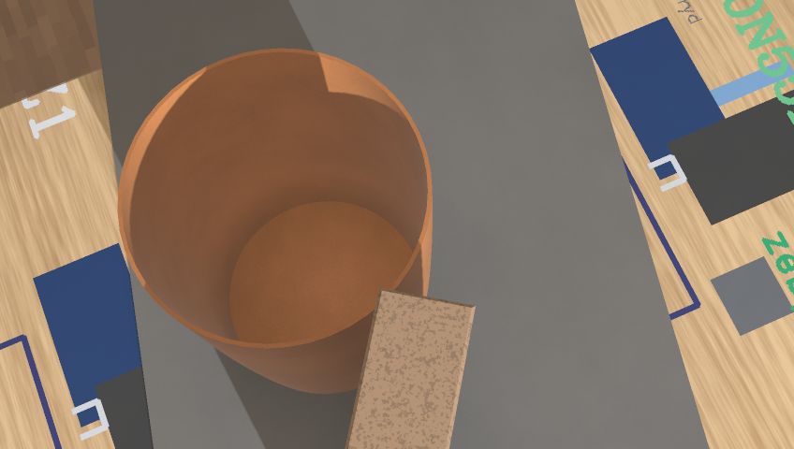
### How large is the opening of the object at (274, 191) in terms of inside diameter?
approx. 9 cm

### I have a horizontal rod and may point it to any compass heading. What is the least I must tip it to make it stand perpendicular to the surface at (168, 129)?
approx. 0 degrees

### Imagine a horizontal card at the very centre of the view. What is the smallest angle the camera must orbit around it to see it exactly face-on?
approx. 17 degrees

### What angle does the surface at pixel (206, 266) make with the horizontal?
approx. 88 degrees

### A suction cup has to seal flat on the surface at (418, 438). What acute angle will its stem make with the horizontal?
approx. 90 degrees

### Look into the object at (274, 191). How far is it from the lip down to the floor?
approx. 13 cm

